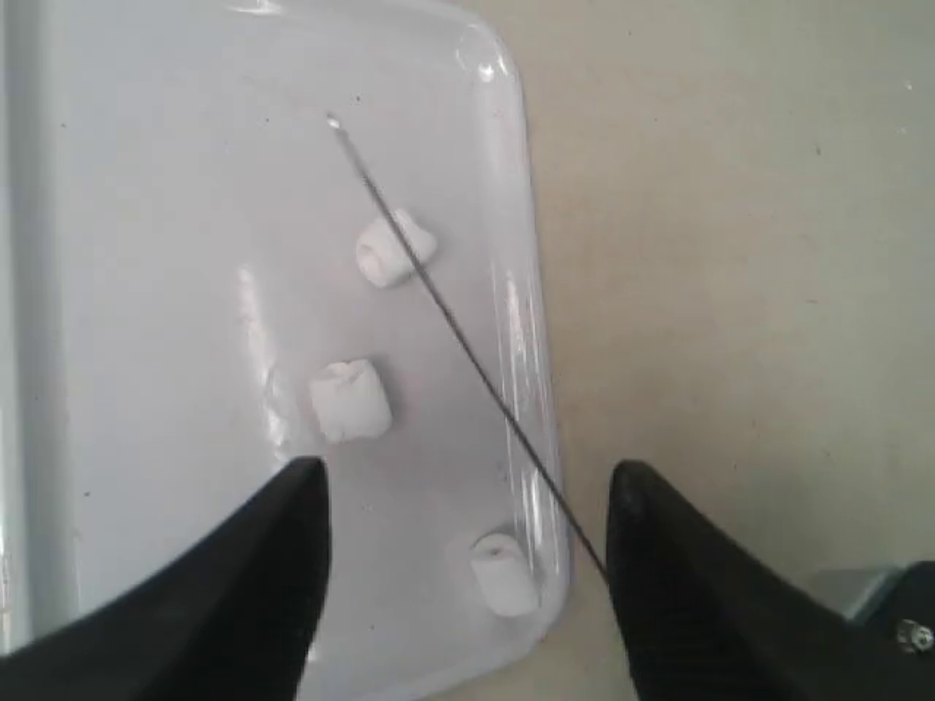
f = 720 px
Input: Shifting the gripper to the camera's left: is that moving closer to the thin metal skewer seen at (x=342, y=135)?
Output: yes
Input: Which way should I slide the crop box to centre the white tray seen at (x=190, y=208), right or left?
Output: left
